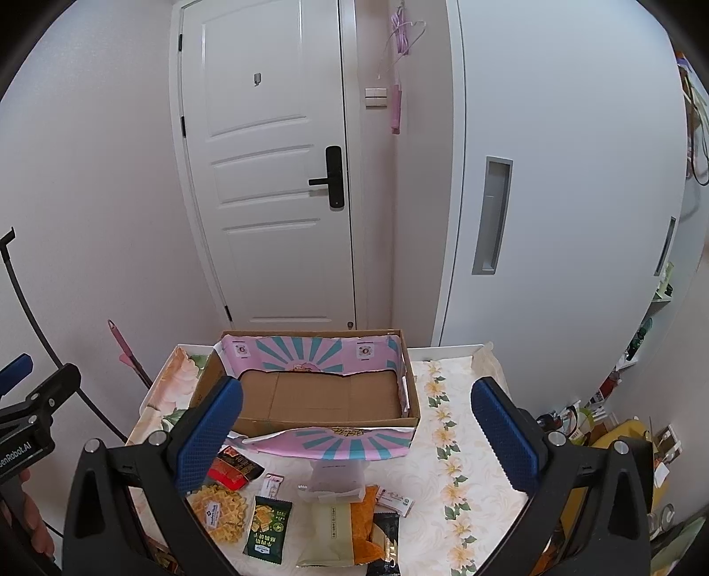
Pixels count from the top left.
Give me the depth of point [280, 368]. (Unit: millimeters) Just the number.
483
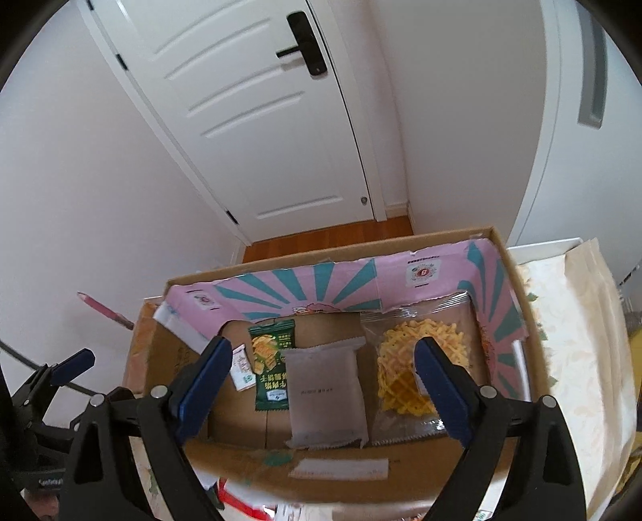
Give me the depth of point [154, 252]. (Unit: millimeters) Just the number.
841
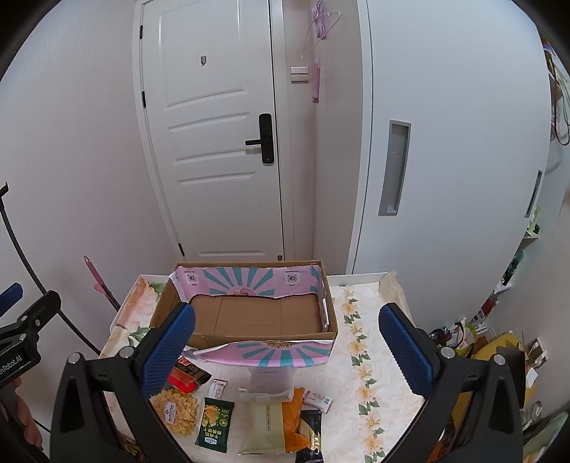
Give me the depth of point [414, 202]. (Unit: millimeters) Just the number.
411
